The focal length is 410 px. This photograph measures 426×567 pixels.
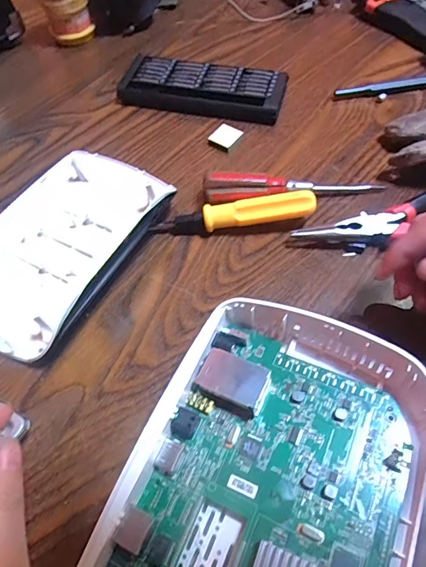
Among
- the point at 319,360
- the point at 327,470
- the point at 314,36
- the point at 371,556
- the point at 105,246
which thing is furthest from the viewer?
the point at 314,36

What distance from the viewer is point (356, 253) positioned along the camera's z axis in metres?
0.300

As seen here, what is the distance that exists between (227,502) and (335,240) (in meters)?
0.188

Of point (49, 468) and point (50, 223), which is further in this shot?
point (50, 223)

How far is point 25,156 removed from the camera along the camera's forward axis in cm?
36.3

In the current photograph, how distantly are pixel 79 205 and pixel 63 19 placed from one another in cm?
26.0

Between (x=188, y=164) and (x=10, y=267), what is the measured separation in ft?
0.549

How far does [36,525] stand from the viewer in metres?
0.216

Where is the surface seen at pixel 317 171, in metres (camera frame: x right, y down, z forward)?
(0.089, -0.096, 0.348)

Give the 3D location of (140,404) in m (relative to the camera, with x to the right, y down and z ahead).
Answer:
(-0.044, 0.074, 0.250)

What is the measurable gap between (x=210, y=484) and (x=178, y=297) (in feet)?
0.402

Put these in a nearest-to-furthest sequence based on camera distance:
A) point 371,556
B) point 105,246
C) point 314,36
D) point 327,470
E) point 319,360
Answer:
1. point 371,556
2. point 327,470
3. point 319,360
4. point 105,246
5. point 314,36

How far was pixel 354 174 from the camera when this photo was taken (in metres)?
0.343

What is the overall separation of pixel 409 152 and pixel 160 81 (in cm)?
23.7

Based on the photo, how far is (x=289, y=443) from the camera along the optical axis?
0.220 m

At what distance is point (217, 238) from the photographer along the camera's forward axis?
31.2 centimetres

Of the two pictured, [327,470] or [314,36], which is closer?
[327,470]

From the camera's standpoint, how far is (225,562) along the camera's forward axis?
202 millimetres

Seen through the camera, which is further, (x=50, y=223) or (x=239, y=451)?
(x=50, y=223)

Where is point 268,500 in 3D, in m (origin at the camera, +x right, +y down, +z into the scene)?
(0.028, 0.110, 0.207)

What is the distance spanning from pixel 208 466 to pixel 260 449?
1.14 inches

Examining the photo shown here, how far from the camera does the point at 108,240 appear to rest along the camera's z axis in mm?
304

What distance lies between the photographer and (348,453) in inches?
8.46
